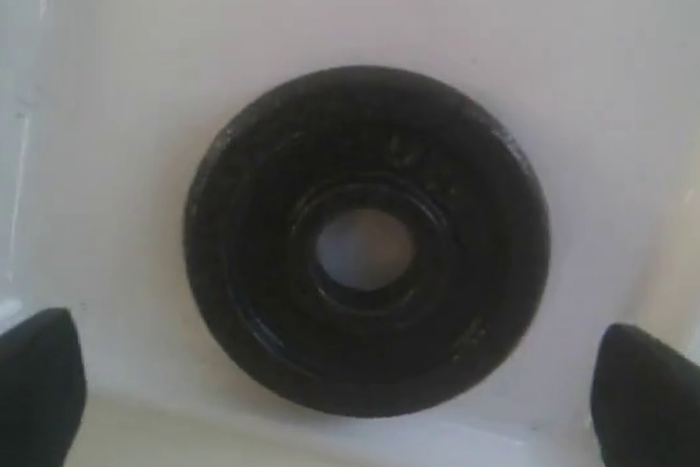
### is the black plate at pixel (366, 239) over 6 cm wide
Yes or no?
yes

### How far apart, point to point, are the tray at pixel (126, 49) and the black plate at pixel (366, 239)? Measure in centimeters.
8.0

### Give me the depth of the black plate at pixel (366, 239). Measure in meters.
0.176

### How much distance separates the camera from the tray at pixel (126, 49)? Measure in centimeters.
16.8

